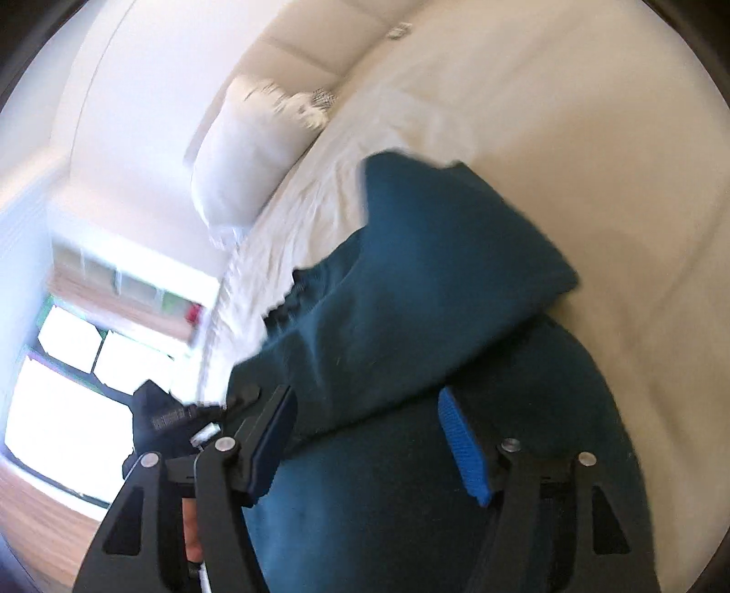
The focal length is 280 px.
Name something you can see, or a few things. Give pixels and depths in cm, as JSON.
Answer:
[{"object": "white pillow", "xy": [242, 151], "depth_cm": 86.3}]

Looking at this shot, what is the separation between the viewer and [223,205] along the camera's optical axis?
100.6 centimetres

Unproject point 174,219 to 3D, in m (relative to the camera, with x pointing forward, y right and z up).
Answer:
(1.763, -1.499, 0.757)

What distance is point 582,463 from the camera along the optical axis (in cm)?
5.6

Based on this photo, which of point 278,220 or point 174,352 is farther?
point 174,352

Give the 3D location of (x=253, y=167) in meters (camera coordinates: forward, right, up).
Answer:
(0.919, -0.428, 0.570)

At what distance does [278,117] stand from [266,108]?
0.065 meters

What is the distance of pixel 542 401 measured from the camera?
0.096m

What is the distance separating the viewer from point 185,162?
1.462 m

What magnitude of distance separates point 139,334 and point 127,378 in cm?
41.6

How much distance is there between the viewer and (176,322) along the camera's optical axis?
2115mm

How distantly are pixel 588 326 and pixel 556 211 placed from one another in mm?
72

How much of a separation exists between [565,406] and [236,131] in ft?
3.883

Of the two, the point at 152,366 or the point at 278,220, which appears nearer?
the point at 278,220

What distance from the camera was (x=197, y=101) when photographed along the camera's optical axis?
3.918ft

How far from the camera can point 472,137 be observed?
0.694 feet

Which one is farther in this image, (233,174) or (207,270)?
(207,270)

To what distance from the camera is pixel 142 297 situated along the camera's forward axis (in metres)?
1.940
